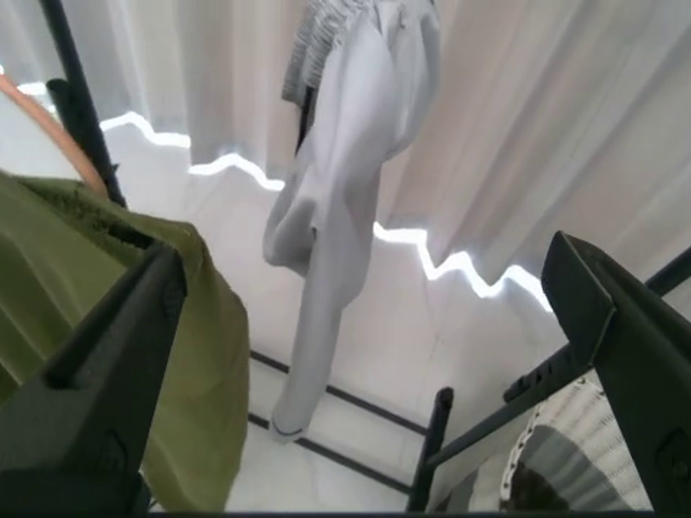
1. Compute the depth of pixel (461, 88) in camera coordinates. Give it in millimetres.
997 mm
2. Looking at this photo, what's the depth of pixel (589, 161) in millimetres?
995 mm
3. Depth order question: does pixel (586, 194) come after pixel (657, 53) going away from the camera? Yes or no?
yes
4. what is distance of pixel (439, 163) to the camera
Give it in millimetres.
1184 mm
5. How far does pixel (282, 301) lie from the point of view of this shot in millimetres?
1226 mm
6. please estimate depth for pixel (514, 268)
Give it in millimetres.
1401 mm
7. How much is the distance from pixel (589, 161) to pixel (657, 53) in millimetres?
247 mm
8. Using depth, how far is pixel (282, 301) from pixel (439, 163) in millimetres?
541 mm
